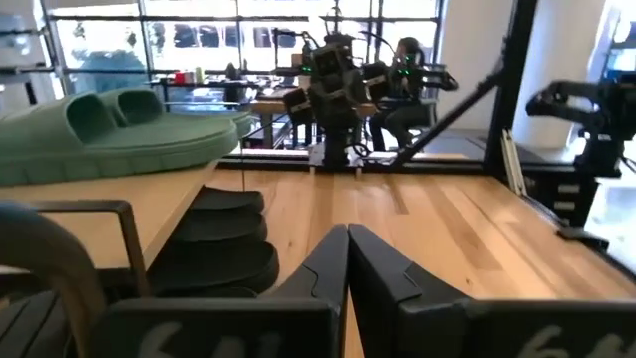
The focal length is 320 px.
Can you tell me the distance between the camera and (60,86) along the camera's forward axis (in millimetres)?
4508

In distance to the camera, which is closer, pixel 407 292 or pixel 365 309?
pixel 407 292

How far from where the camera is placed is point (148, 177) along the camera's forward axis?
0.27 m

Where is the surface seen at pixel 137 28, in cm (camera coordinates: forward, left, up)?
(441.4, 246.2, 205.4)

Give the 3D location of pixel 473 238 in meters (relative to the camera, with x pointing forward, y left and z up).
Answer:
(0.484, -0.235, -0.090)

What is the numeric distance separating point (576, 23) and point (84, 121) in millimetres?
4308

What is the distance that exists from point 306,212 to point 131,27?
507.5 centimetres

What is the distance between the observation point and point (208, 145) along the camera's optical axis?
0.29 metres

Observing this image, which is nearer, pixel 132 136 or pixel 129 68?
pixel 132 136

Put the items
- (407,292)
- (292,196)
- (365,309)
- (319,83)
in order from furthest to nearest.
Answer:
(292,196)
(319,83)
(365,309)
(407,292)

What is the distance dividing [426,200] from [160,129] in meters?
0.48

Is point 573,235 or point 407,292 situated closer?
point 407,292

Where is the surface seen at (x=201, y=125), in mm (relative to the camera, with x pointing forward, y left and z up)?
(339, 122, 56)

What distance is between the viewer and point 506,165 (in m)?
0.71

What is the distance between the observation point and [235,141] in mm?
318

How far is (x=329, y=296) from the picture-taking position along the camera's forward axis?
0.06 m

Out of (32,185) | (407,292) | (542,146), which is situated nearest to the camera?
(407,292)

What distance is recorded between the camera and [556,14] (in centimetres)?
323.0

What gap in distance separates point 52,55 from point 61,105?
553.5 centimetres

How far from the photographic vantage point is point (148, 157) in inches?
10.68

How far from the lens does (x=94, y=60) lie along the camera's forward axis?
14.927 ft

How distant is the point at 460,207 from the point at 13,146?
610 mm

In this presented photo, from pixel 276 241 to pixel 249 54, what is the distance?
4.47 meters
